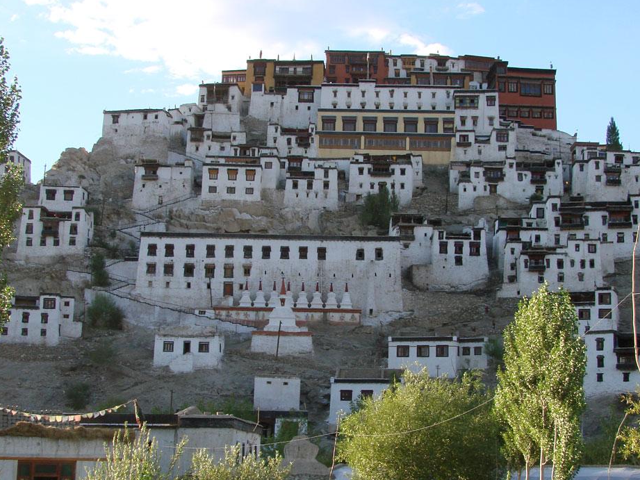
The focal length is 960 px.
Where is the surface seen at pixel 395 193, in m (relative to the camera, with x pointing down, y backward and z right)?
(-3.84, -79.33, 6.26)

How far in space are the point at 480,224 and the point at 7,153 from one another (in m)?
52.8

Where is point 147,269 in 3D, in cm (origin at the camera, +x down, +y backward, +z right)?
(207, -6652, -1194)

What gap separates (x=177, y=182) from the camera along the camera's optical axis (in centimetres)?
7848

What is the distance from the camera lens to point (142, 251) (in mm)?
67048

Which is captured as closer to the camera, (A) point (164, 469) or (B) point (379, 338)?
(A) point (164, 469)

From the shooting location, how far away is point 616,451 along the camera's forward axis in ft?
118

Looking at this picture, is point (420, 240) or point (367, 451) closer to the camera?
point (367, 451)

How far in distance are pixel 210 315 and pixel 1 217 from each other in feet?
133

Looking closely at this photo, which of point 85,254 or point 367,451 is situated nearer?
point 367,451

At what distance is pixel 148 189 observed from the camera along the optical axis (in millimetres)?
78162

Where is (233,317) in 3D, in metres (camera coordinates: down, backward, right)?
(5.19, -63.86, -5.79)

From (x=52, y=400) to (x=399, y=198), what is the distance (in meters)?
36.3

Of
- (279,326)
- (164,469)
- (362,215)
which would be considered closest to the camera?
(164,469)

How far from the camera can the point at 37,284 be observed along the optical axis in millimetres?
65903

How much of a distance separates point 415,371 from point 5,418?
30935 mm

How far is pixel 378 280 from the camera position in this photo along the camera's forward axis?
66690 mm

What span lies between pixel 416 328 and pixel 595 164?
26072mm

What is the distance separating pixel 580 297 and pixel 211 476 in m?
41.9

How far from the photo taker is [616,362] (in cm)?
5215

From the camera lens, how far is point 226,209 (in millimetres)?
75599

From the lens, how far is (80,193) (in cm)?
7486

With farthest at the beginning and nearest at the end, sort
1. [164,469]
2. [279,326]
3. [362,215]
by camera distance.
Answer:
[362,215], [279,326], [164,469]
